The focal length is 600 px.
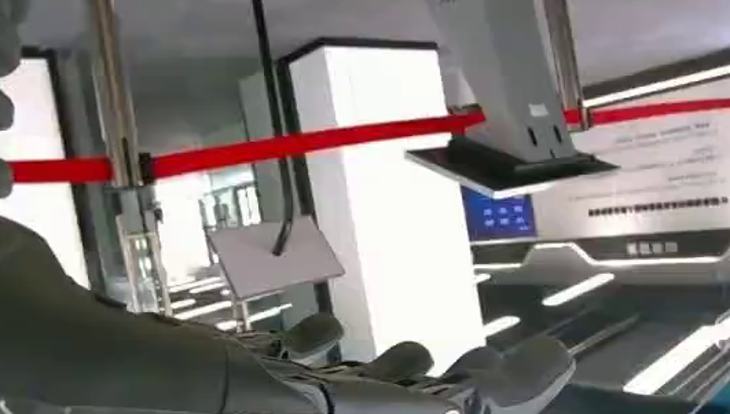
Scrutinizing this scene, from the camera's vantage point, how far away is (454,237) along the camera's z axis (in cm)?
387.7

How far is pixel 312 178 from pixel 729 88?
4.567 metres

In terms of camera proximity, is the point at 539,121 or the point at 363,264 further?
the point at 363,264

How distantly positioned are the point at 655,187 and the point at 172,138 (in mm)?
5300

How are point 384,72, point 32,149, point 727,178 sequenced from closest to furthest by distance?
1. point 32,149
2. point 384,72
3. point 727,178

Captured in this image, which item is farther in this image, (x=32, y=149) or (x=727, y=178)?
(x=727, y=178)

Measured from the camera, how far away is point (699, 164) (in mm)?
6261

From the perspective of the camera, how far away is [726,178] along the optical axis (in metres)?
6.088

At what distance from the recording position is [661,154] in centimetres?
652.2

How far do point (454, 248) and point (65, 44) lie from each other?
7.987 ft

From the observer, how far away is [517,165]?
1342 millimetres

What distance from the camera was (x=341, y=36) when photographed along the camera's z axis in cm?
348.3

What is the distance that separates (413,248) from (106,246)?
5.563 feet

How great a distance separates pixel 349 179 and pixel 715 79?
4.485m

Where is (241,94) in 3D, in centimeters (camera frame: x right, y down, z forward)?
(-80.7, -74.5, 401.8)

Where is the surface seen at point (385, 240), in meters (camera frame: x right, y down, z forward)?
(0.131, 0.198, 3.564)

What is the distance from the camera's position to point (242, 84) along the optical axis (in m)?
3.994

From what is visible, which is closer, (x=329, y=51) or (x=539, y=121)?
(x=539, y=121)

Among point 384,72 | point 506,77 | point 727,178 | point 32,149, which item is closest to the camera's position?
point 506,77

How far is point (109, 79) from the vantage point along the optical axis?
1186mm

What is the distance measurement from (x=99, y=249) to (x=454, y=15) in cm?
231.2

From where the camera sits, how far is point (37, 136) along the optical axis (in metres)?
2.802

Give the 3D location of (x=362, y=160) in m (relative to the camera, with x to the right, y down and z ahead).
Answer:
(-0.008, -0.274, 3.522)
